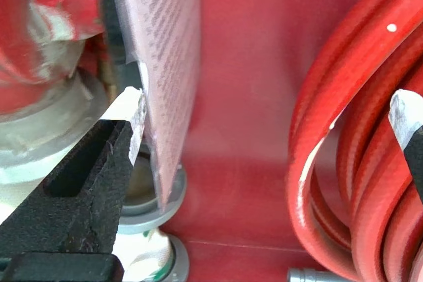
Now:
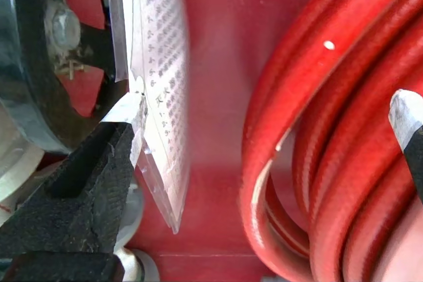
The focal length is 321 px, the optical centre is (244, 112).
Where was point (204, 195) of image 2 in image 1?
[239, 183]
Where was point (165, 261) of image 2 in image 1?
[194, 247]
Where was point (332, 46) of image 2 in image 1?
[394, 29]
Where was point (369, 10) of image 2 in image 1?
out of view
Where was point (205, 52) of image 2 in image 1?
[257, 40]
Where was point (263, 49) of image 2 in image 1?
[312, 40]
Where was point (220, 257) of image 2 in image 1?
[247, 248]
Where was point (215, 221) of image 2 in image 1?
[246, 211]
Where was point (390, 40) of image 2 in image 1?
out of view
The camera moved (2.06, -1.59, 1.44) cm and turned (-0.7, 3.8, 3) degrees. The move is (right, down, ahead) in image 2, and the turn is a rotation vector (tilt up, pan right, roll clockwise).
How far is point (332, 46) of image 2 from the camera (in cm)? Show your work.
Match in image 1: (394, 29)
Lens distortion: small
With the camera's turn undone = (394, 29) rotated by (0.7, -3.8, -3) degrees = (365, 20)
Parallax in x = 365 - 332 = 33 px
Pixels from centre = 365 - 244 = 121 px
Depth = (focal length * move right - pixels from centre * move ahead) / parallax = (321 * 2.06 - 121 * 1.44) / 33 = (661.26 - 174.24) / 33 = 487.02 / 33 = 14.8 cm
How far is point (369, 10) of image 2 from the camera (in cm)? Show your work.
Match in image 1: out of view, so can't triangulate
Estimated depth ~ 13.7 cm
